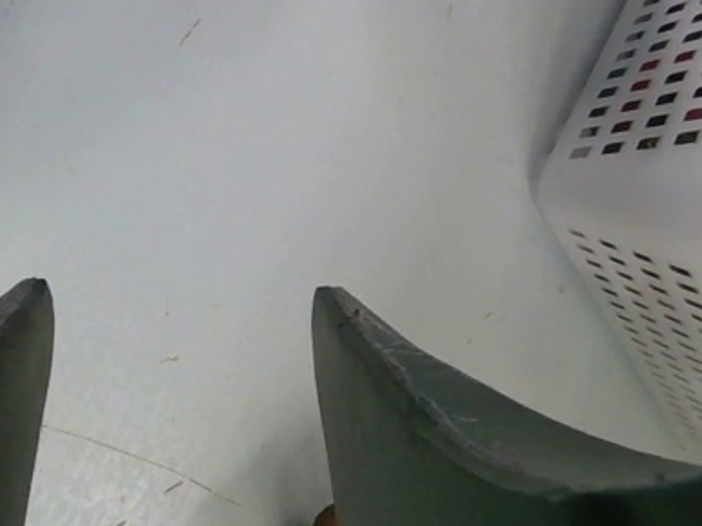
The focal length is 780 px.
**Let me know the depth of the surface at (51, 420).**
0.188 m

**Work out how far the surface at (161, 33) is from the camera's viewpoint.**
0.195 m

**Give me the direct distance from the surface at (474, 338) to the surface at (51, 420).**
0.185 m

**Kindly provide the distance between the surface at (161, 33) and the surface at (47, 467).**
0.115 m

